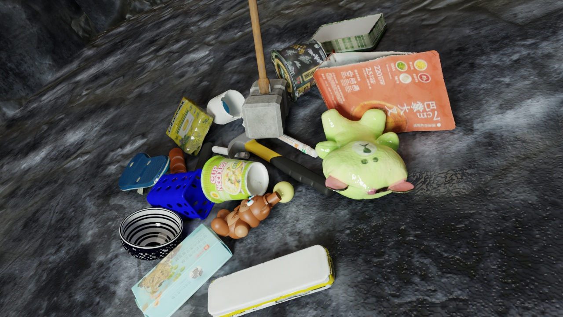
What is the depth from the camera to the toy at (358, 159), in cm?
69.4
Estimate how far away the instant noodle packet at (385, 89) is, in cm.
72.9
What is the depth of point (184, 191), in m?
0.83
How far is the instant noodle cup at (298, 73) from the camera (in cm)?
100.9
